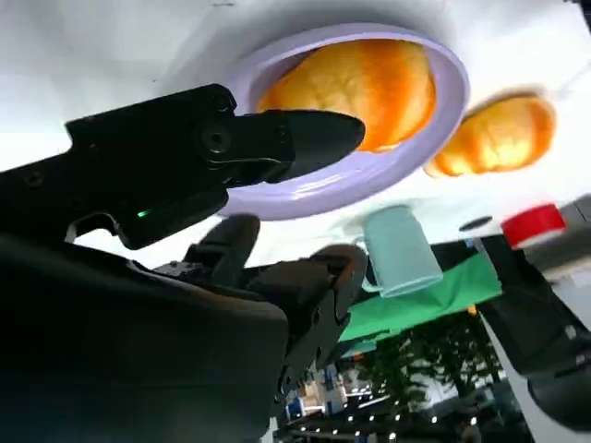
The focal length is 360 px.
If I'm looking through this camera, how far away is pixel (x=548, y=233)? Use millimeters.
The depth is 583 millimeters.
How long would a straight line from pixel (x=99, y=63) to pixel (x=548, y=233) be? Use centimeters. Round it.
Approximately 66 centimeters.
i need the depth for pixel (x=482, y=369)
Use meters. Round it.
Approximately 3.27 meters.
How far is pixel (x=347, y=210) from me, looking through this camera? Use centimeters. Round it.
42 centimeters from the camera.
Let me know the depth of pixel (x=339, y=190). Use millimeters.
Its depth is about 341 millimeters.
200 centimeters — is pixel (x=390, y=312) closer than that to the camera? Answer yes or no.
yes
